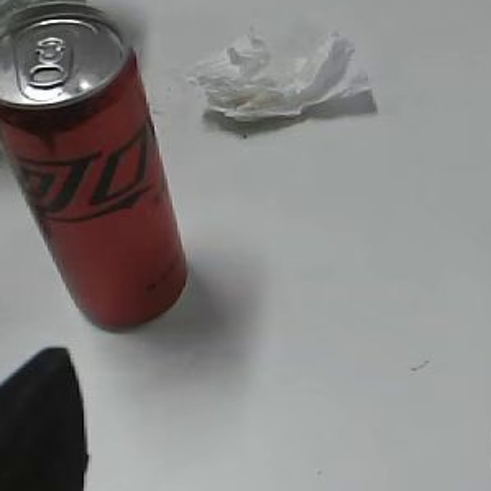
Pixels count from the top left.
Tell me how wide the can located at 56,73 is. [millimetres] Reply in plain English.
Answer: 54mm wide.
What's the depth to the can located at 56,73? [millimetres] Reply in plain English.
Answer: Depth: 280mm.
